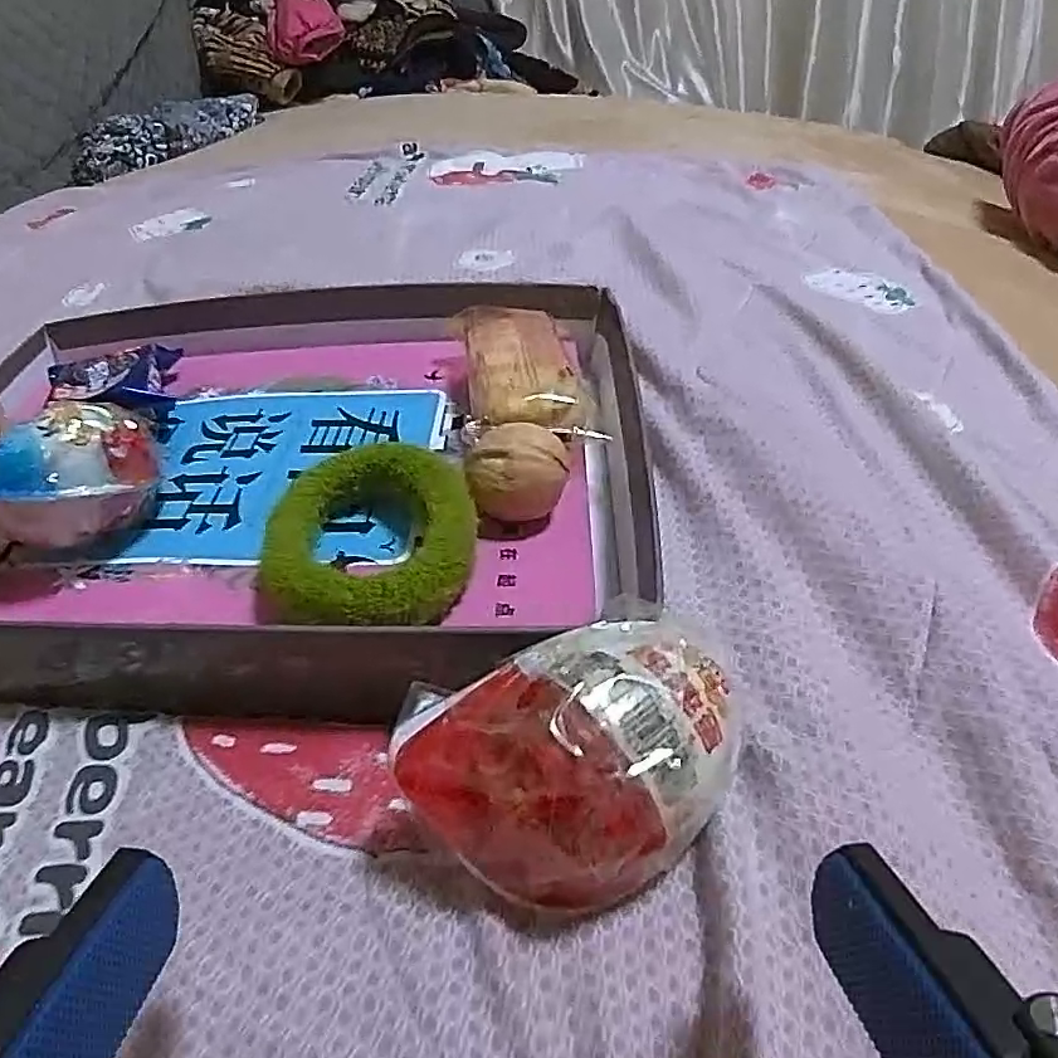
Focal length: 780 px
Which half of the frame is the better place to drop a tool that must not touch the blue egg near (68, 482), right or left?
Right
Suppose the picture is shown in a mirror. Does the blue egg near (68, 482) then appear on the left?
No
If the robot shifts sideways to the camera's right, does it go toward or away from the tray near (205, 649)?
Away from
